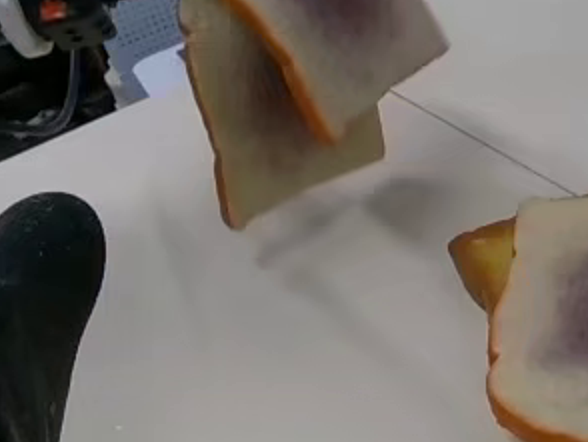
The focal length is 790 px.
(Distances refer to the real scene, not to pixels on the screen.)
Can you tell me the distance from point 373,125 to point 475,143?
0.07m

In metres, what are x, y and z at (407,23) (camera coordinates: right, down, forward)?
(0.057, -0.099, 0.393)

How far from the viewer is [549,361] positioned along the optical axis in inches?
10.92

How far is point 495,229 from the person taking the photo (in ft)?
1.19

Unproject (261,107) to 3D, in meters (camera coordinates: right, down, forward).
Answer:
(-0.016, -0.057, 0.389)

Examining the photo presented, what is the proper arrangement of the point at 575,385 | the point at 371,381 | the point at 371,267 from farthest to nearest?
the point at 371,267, the point at 371,381, the point at 575,385

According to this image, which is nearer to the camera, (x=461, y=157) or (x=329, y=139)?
(x=329, y=139)

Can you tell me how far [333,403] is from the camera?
33.1 cm

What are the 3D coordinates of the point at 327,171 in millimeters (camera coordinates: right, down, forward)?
(18, -27, 423)

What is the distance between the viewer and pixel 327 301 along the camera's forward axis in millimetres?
386

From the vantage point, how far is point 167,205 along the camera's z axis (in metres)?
0.51

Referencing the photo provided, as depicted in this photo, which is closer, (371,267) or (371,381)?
(371,381)

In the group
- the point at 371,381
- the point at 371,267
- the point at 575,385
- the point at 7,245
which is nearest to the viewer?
the point at 7,245

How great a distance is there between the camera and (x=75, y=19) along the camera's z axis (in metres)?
0.38

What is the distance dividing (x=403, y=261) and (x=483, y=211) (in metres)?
0.05

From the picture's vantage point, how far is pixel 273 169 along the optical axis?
0.40m

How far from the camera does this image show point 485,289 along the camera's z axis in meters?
0.34

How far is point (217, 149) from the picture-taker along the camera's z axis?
0.39 metres

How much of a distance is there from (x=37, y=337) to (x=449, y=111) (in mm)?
461

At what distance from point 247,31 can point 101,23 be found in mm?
78

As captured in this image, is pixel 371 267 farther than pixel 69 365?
Yes

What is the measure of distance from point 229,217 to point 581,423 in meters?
0.21

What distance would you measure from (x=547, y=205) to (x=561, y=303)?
0.06 metres
